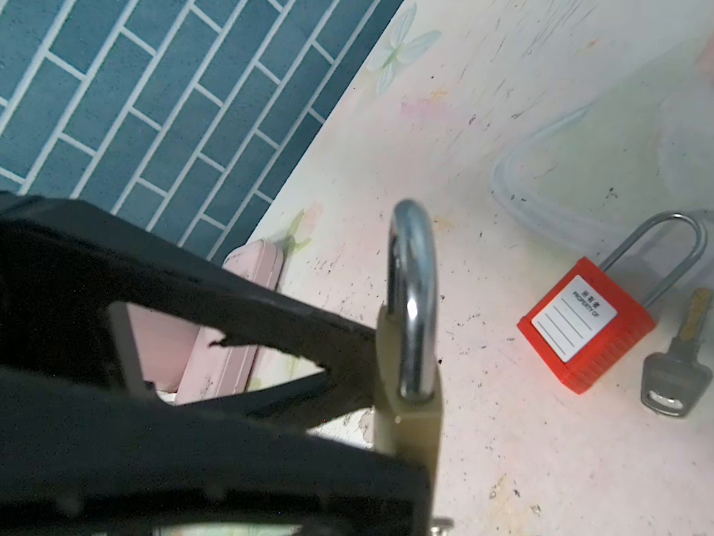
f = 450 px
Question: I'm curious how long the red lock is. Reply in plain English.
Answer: My estimate is 9.2 cm.

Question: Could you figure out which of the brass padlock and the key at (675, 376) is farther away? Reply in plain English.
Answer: The key.

